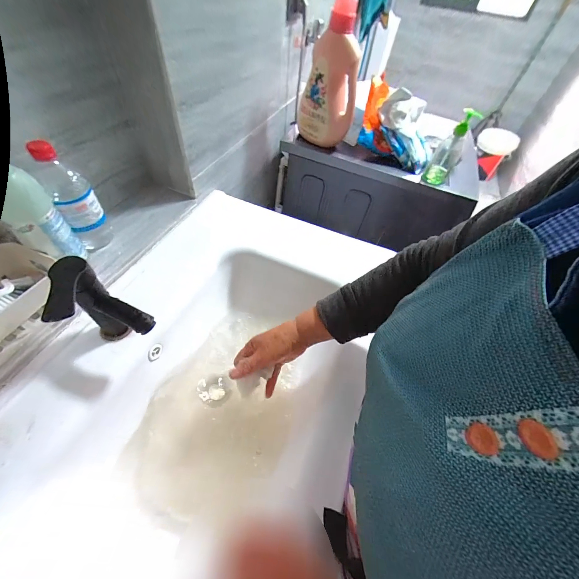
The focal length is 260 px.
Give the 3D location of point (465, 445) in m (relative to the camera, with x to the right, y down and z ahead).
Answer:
(0.096, 0.086, 0.145)

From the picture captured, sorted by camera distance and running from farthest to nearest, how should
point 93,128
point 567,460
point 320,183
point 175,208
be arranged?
1. point 320,183
2. point 175,208
3. point 93,128
4. point 567,460

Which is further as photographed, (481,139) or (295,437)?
(481,139)

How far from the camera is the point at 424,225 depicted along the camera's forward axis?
796mm

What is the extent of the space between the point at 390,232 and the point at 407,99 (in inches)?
14.02

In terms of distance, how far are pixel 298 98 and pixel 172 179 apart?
1.855 feet

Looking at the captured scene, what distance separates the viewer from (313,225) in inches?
24.30

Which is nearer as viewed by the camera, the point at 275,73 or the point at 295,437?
the point at 295,437

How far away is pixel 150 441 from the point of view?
42.9cm

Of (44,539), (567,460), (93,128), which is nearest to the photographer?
(567,460)

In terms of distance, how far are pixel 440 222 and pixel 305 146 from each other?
451 mm

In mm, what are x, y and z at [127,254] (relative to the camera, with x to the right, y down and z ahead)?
(-305, -66, 497)

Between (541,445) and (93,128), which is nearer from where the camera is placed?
(541,445)

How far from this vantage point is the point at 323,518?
305 millimetres

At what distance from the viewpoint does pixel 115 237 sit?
1.660ft

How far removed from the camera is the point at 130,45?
41.2 cm

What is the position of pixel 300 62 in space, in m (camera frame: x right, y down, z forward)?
(0.033, -0.667, 0.773)

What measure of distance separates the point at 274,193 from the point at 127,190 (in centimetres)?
49.6

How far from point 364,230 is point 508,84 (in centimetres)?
200.9

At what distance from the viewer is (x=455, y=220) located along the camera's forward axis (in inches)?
30.00

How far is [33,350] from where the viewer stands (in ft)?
1.275

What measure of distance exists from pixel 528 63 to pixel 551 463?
2.804 meters

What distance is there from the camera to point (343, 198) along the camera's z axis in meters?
0.829
